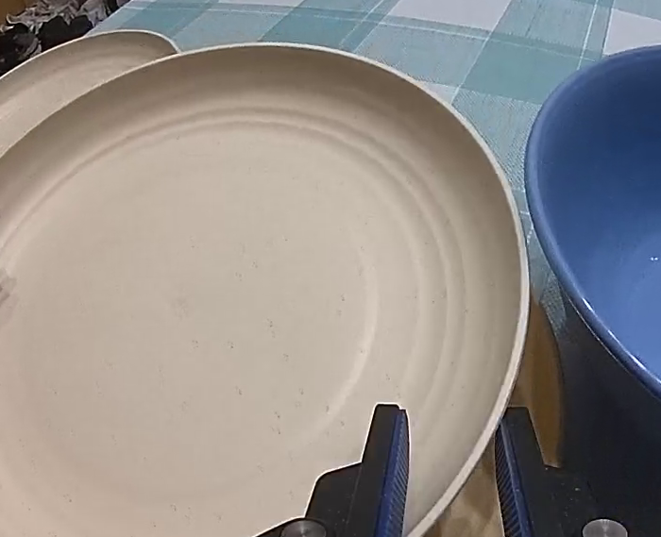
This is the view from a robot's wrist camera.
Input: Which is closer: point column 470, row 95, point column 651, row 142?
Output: Point column 651, row 142.
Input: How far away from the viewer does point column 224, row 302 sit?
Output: Approximately 17.4 cm.
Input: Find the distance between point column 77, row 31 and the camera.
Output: Approximately 128.8 cm.
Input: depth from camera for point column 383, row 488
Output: Approximately 8.9 cm.
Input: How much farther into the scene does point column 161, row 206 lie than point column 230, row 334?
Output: Approximately 2.8 cm.
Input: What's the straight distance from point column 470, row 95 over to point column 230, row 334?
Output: Approximately 20.6 cm.
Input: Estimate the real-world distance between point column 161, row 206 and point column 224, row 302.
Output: Approximately 4.7 cm.
